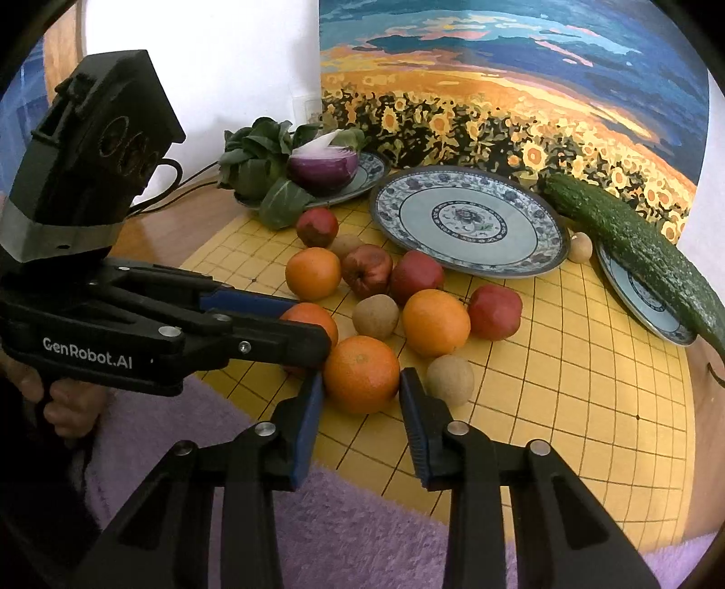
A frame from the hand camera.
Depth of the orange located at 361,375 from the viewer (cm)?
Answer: 10.7 cm.
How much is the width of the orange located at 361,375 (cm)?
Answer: 3.2 cm.
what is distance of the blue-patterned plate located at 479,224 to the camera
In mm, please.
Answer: 216 mm.
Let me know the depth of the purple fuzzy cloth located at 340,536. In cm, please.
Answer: 8.5 cm.
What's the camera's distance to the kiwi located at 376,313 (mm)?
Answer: 140 mm.
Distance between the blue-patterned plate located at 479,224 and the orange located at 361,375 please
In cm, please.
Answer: 17.7 cm.
